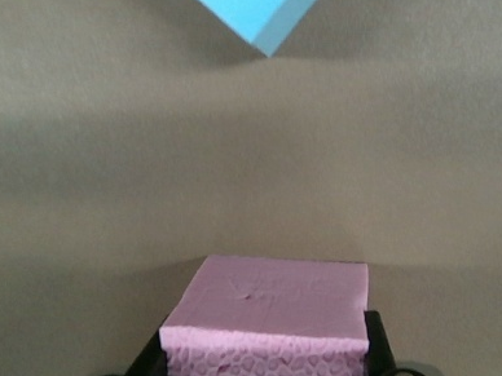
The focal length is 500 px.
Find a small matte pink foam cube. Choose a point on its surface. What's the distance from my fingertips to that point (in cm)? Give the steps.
Where the fingertips would meet: at (271, 335), depth ≈ 16.4 cm
Small matte pink foam cube: at (265, 335), depth ≈ 12.9 cm
Ahead = object depth − fingertip depth = 12.9 − 16.4 = -3.5 cm
Right of the fingertips ≈ 0.1 cm
Down from the fingertips ≈ -1.3 cm
Total distance = √(ahead² + right² + down²) = √((-3.5)² + 0.1² + (-1.3)²) = 3.7 cm
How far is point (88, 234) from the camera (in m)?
0.187
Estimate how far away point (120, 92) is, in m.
0.181
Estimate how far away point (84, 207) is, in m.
0.186
